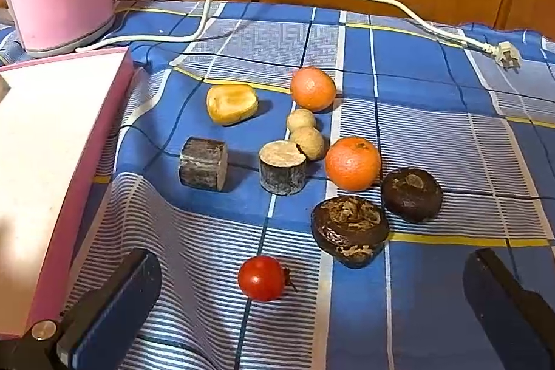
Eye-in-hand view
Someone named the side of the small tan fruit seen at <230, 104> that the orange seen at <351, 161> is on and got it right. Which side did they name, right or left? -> right
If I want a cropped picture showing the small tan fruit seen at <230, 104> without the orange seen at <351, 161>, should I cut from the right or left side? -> right
